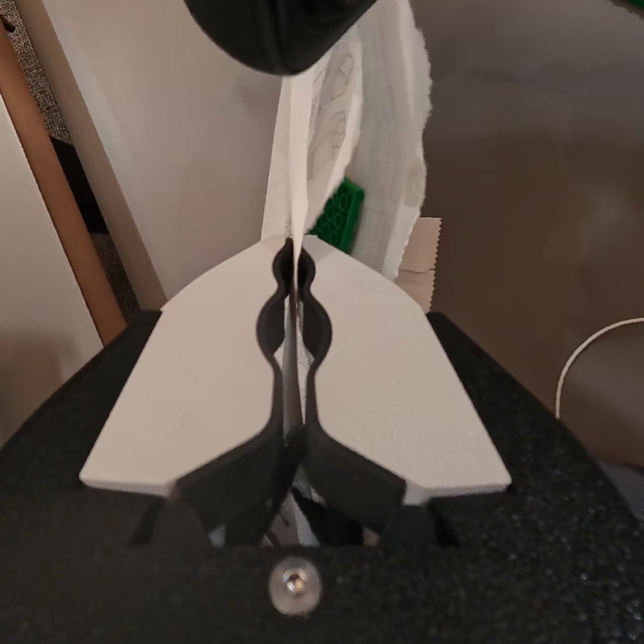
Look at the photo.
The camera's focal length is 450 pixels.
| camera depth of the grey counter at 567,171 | 26.5 centimetres |
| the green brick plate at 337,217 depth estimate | 14.6 centimetres |
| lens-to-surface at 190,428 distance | 7.2 centimetres |
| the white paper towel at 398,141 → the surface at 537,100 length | 18.9 centimetres |
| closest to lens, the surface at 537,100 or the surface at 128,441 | the surface at 128,441 |
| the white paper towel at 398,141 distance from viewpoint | 12.2 centimetres |
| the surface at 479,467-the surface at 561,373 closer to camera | the surface at 479,467 |
